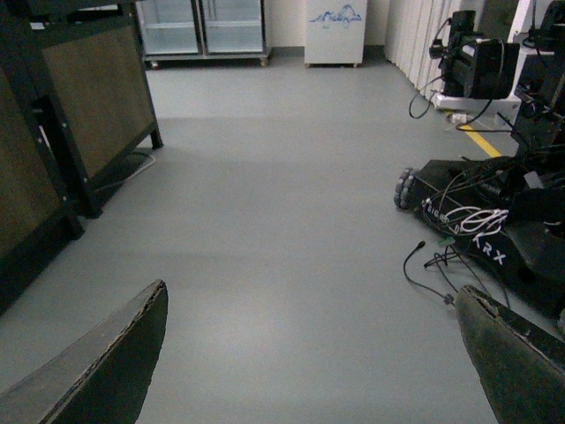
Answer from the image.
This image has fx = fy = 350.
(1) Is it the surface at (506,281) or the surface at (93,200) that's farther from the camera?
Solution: the surface at (93,200)
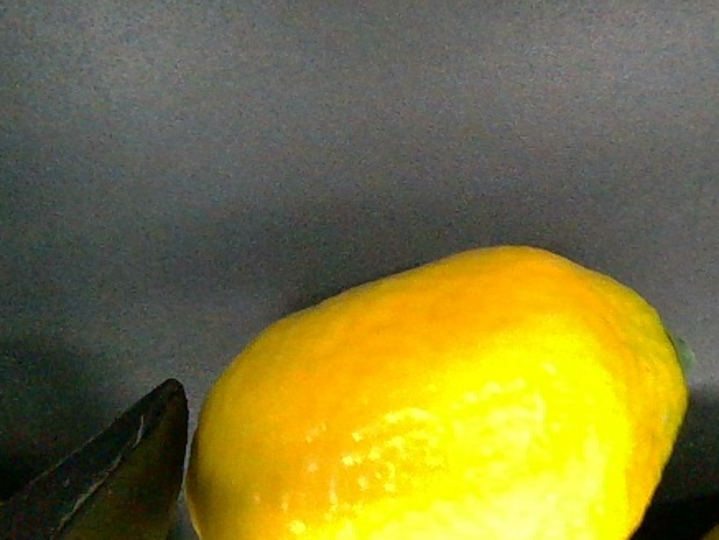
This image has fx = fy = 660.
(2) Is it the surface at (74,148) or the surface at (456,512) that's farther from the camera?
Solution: the surface at (74,148)
